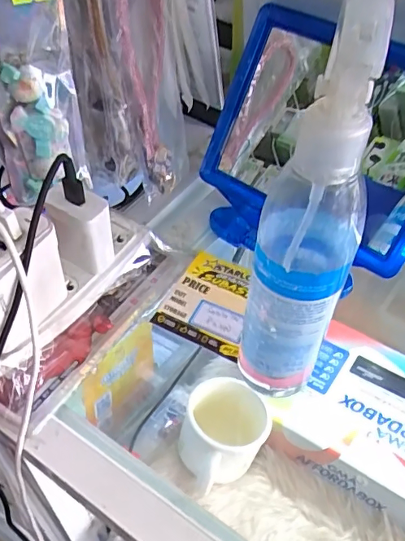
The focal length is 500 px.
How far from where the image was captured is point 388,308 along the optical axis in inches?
25.45

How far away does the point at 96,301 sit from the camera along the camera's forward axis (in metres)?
0.351

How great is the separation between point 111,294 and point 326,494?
1.070 ft

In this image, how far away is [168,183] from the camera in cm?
41.0

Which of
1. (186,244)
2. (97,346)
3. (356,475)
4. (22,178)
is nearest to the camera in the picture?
(97,346)

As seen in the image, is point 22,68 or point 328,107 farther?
point 22,68

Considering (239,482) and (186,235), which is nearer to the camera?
(186,235)

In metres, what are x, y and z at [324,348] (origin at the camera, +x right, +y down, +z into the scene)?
(0.146, 0.094, 0.605)

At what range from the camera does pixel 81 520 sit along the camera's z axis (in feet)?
1.467

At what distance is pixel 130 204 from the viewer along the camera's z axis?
17.14 inches

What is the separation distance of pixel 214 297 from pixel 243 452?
177mm

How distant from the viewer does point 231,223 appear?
1.400 feet

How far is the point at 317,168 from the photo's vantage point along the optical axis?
0.705 feet

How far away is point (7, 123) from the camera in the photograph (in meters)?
0.331

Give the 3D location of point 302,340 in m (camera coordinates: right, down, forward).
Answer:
(0.054, 0.038, 0.272)

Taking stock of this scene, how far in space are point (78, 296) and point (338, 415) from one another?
0.332m

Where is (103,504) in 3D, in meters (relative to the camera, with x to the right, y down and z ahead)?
(-0.054, 0.128, 0.263)

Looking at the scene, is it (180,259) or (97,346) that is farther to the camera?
(180,259)

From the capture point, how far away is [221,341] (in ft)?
1.129

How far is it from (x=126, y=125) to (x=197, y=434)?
28.4cm

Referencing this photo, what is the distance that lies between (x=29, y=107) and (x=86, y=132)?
65mm

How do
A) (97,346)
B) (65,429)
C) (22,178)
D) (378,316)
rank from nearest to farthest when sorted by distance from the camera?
(65,429)
(97,346)
(22,178)
(378,316)

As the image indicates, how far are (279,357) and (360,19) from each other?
171 millimetres
